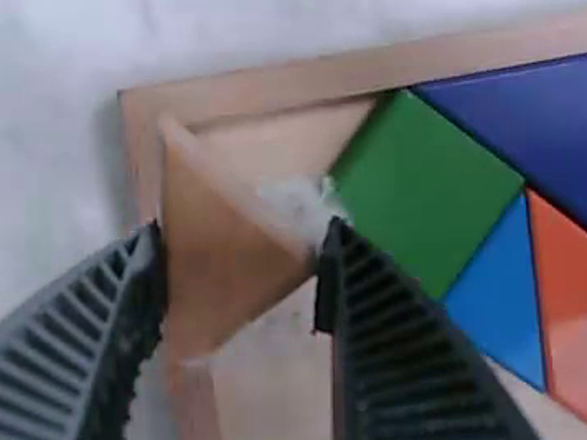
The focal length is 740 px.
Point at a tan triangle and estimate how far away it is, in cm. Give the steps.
Location: (233, 262)
Edges: (165, 238), (294, 234)
Size in the image = √((294 - 165)² + (238 - 234)²) = 129 px
True size ≈ 2.1 cm
Distance = focal length · true size / size in the image = 740 · 2.1 / 129 = 12.0 cm
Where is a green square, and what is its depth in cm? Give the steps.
Location: (424, 191)
Edges: (352, 141), (482, 240)
Size in the image = √((482 - 352)² + (240 - 141)²) = 163 px
True size ≈ 3.5 cm
Distance = focal length · true size / size in the image = 740 · 3.5 / 163 = 15.9 cm
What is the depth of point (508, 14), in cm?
16.6
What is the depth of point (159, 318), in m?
0.120
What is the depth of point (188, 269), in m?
0.122
